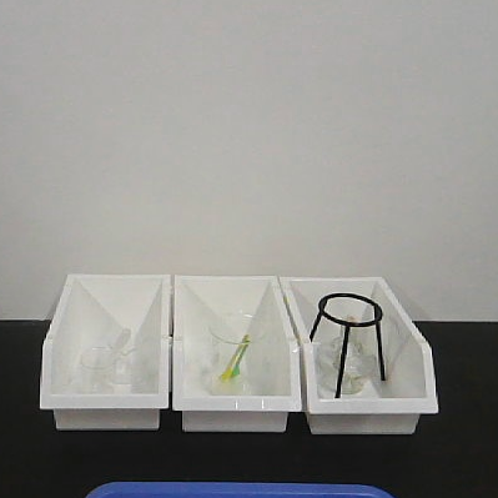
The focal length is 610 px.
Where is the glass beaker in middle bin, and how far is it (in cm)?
(234, 366), 83.7 cm
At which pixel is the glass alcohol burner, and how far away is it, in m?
(330, 333), 0.939 m
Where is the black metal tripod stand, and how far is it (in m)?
(322, 301), 0.909 m
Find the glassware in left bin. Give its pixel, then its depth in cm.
(119, 371), 87.6 cm
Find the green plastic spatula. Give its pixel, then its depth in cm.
(236, 372), 84.3 cm
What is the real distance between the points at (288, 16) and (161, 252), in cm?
38.8
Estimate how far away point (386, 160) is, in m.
0.910
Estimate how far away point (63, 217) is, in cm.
94.1
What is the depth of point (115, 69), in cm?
85.5
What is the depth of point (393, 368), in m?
0.840
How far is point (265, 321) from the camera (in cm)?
92.4
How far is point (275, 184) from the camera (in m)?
0.919
